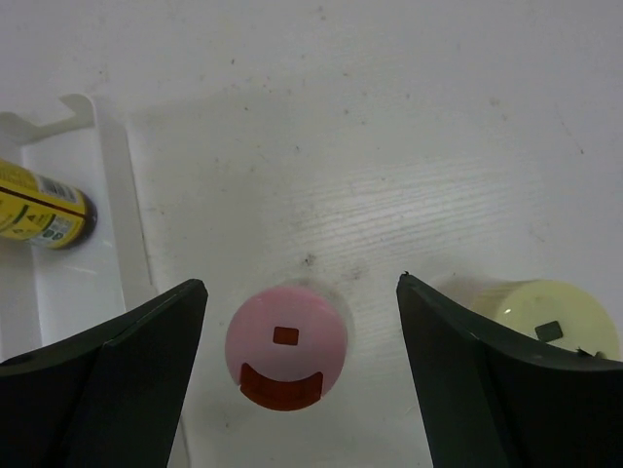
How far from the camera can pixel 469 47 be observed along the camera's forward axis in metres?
0.28

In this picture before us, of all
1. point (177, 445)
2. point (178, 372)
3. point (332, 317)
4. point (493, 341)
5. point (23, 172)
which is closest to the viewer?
point (493, 341)

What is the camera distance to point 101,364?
0.08 meters

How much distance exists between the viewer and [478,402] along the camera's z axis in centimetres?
7.5

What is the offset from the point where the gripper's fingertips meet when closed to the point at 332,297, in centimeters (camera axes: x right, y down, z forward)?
(1.8, 2.0, 10.3)

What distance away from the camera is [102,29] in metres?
0.30

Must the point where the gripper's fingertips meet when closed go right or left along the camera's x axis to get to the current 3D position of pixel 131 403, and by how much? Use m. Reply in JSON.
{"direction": "left", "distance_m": 0.038}

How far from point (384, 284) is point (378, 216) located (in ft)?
0.15

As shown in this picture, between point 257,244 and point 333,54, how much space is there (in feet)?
0.50

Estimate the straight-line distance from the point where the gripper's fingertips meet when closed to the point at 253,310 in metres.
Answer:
0.02

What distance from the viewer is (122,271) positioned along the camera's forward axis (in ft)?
0.81

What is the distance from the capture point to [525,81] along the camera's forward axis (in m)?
0.27

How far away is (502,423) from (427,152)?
0.23 m

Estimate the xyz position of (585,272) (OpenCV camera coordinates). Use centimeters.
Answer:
(17.8, 2.3, 24.7)

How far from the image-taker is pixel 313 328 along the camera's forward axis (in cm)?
14.7

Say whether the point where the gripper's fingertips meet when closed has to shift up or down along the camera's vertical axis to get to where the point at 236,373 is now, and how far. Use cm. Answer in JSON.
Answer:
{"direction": "down", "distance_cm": 3.4}

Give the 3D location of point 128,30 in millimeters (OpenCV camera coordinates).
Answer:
(-145, -161, 296)

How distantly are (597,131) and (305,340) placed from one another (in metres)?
0.26

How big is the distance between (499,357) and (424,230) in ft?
0.63

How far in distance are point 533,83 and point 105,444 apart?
31.9cm

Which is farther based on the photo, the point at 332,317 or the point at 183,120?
the point at 183,120

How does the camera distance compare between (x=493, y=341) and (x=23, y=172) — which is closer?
(x=493, y=341)

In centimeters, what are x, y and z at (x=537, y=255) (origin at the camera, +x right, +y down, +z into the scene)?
(14.8, 1.2, 25.0)

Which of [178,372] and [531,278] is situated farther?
[531,278]

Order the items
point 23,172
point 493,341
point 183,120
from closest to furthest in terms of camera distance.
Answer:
point 493,341 → point 23,172 → point 183,120

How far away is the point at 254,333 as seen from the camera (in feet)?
0.49

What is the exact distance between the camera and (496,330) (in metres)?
0.09
